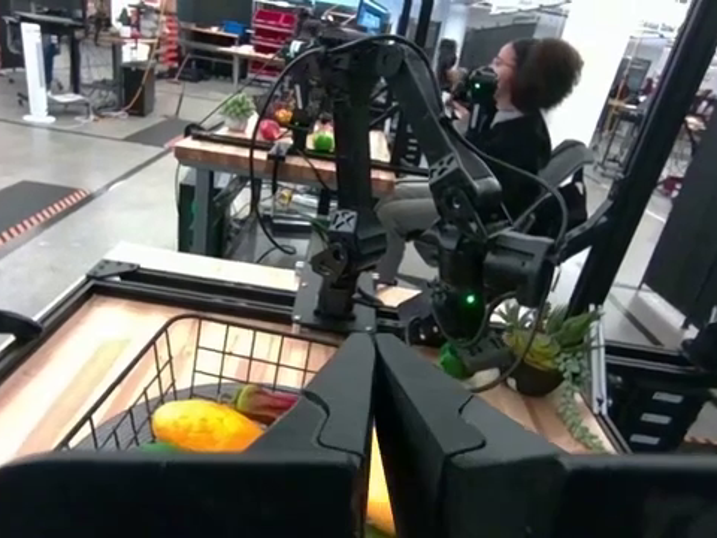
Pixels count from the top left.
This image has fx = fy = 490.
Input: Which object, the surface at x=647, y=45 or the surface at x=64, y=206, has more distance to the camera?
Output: The farther one is the surface at x=647, y=45.
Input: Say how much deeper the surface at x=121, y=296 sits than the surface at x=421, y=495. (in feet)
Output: My estimate is 2.1 ft.
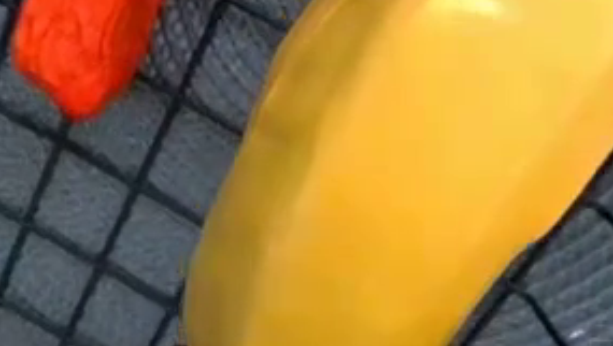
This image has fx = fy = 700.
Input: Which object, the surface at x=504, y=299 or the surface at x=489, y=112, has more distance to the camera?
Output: The farther one is the surface at x=504, y=299.
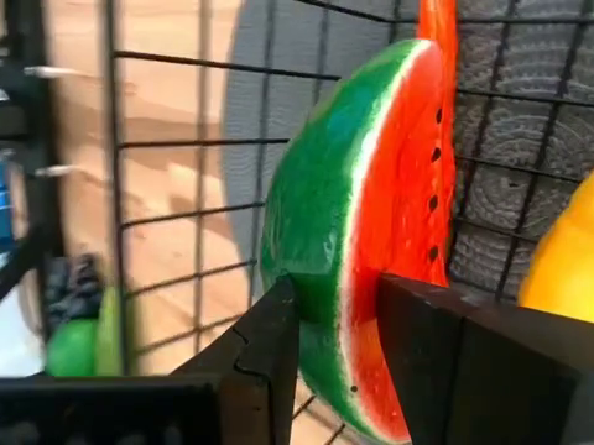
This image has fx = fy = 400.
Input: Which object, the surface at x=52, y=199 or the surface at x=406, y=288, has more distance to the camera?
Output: The farther one is the surface at x=52, y=199.
